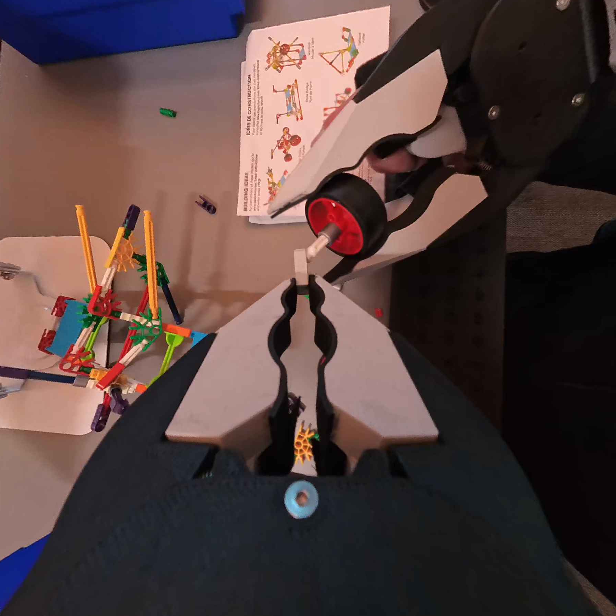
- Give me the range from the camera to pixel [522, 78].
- 125 millimetres
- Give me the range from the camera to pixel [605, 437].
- 206 millimetres
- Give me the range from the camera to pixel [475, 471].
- 57 millimetres
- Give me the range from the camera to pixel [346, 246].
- 155 millimetres
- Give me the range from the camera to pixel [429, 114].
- 130 millimetres
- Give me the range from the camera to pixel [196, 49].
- 317 millimetres
